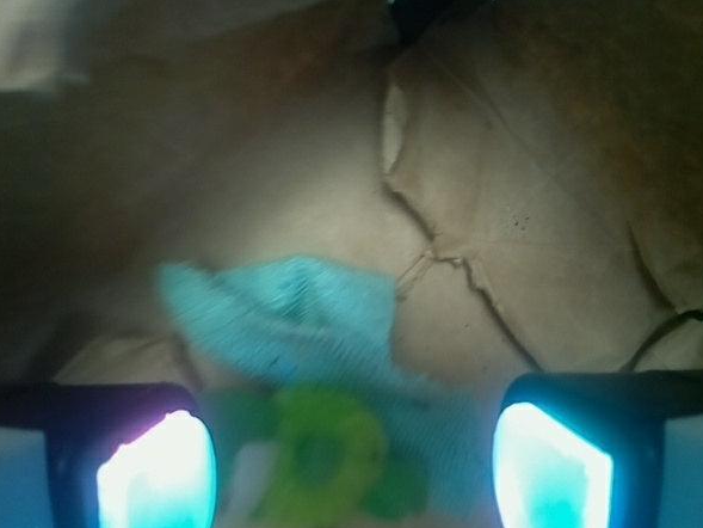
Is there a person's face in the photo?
No, there is no face in the photo.
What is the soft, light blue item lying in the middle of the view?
A piece of cloth
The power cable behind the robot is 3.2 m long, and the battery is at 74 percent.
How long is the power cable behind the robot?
The power cable behind the robot is 3.2 m long.
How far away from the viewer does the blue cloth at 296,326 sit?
Approximately 11.9 centimeters.
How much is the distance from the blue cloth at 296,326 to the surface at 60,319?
Approximately 8.1 centimeters.
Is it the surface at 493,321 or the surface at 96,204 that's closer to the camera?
The surface at 96,204.
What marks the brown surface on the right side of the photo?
Creases and torn edges
